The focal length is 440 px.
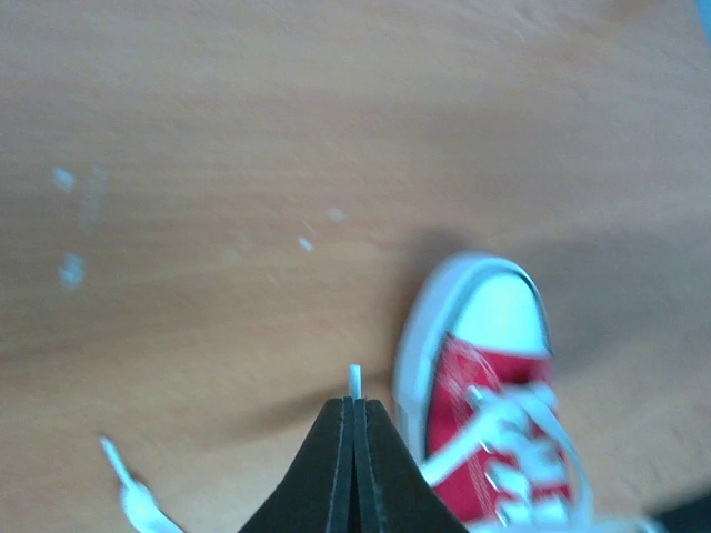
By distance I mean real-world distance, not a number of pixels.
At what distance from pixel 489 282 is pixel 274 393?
0.372ft

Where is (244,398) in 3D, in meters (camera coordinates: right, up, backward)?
(-0.046, -0.056, -0.189)

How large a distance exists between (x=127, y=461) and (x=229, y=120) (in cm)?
15.7

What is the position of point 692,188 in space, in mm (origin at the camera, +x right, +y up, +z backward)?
(341, 80, -429)

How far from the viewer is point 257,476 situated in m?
0.18

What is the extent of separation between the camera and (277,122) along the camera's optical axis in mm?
226

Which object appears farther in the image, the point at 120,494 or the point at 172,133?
the point at 172,133

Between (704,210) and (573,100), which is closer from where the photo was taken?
(573,100)

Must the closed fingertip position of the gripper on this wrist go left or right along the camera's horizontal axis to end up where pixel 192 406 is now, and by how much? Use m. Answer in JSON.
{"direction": "left", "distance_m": 0.066}

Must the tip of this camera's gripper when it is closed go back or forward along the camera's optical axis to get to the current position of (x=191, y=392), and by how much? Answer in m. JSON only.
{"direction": "forward", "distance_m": 0.085}

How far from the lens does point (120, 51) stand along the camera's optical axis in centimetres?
19.7

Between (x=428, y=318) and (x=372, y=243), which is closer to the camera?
(x=428, y=318)

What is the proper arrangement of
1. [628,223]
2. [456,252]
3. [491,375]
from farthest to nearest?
1. [628,223]
2. [456,252]
3. [491,375]

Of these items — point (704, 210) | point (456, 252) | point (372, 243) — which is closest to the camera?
point (372, 243)

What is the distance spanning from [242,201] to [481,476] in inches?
6.41

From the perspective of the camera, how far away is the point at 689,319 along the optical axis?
37.3 centimetres

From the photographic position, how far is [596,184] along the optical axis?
351 millimetres

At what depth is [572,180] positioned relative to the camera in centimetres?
33.6

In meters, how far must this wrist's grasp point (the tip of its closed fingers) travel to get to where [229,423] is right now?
0.11

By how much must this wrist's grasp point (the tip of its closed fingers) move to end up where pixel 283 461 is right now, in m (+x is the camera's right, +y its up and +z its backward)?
(-0.030, -0.051, -0.096)

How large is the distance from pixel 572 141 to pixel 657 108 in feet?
0.54

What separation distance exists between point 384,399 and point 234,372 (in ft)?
0.25

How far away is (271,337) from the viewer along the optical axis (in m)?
0.20

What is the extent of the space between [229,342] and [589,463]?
0.24m

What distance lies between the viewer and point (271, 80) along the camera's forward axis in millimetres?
230

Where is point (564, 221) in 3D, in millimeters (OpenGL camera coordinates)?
(158, 35, -320)

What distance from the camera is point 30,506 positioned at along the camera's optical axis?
0.15 meters
